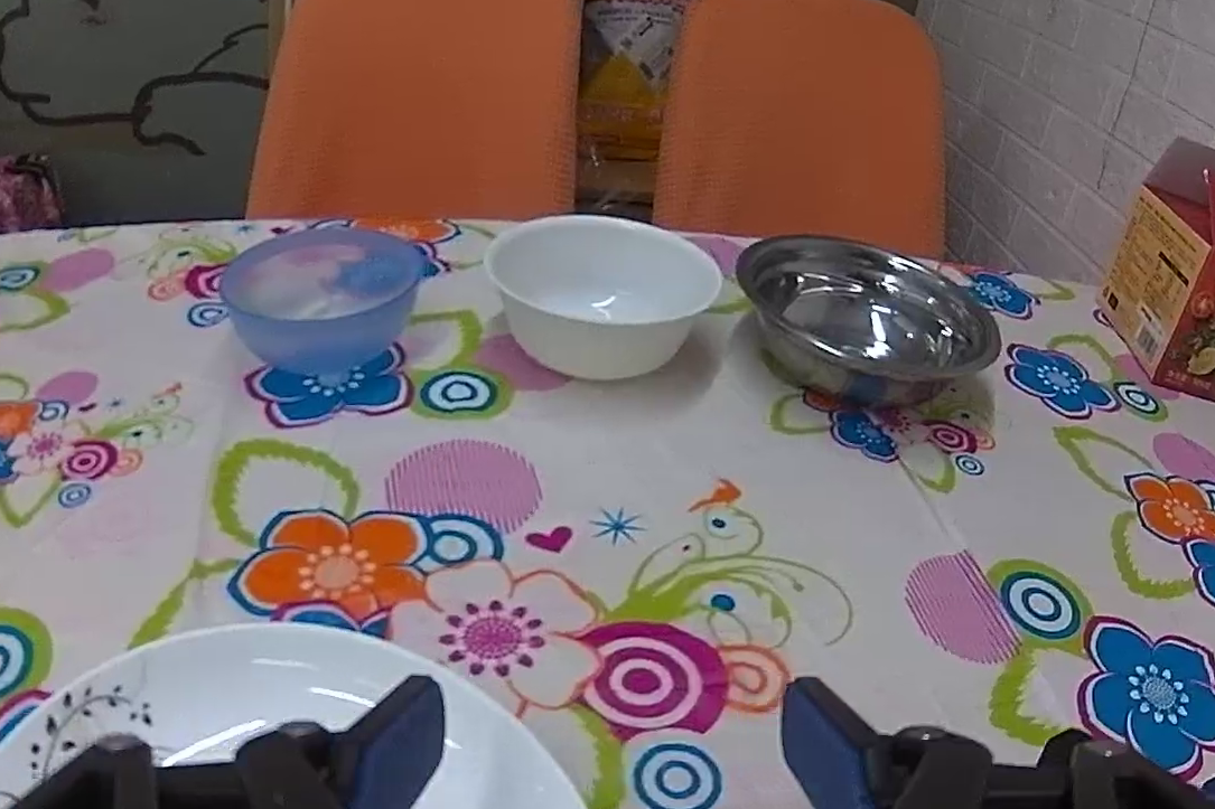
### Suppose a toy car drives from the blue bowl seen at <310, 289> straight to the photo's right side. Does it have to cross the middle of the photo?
yes

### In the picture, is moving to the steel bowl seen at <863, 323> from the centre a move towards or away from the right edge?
towards

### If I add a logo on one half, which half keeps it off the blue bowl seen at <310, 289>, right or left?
right

